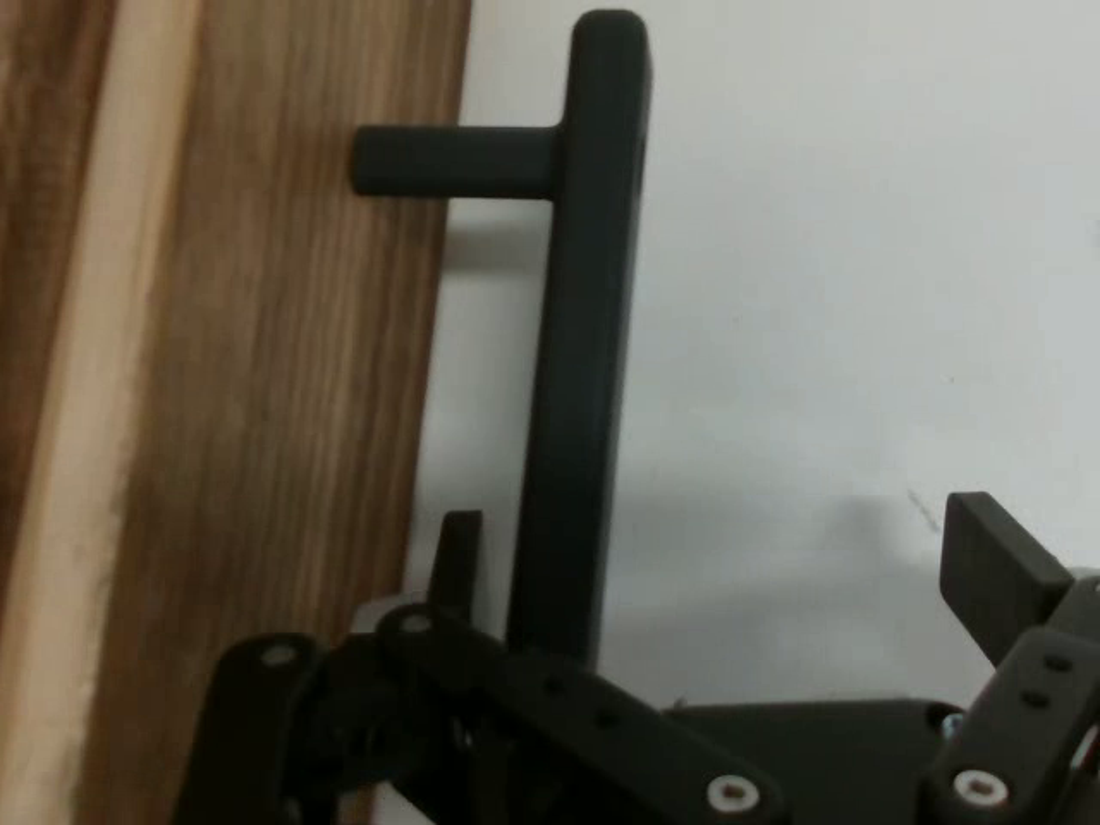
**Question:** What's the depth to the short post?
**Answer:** 18.4 centimeters

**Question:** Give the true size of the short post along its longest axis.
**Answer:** 3.8 centimeters

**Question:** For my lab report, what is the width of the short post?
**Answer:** 1.2 centimeters

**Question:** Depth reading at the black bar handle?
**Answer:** 17.3 centimeters

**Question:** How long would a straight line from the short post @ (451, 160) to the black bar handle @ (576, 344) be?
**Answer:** 4.1 centimeters

